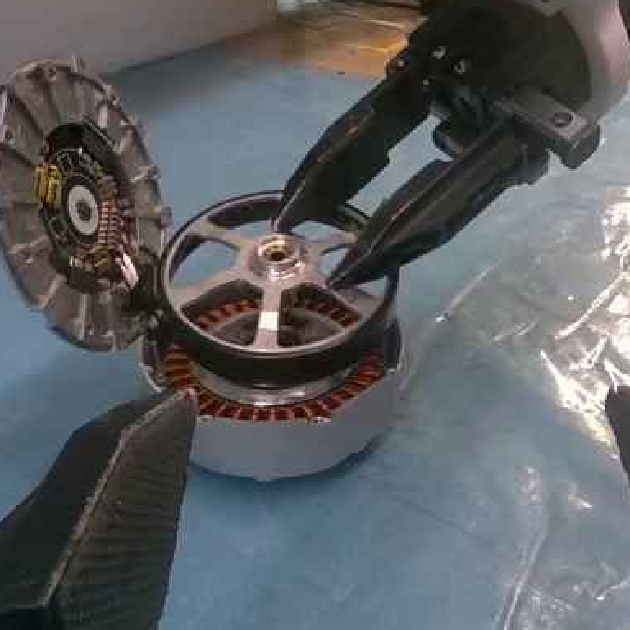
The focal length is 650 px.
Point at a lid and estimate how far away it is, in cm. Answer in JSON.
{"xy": [81, 217], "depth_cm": 20.6}
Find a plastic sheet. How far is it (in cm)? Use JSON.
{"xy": [453, 586], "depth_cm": 18.1}
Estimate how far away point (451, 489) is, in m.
0.210
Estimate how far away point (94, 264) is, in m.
0.211
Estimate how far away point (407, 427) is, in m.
0.234
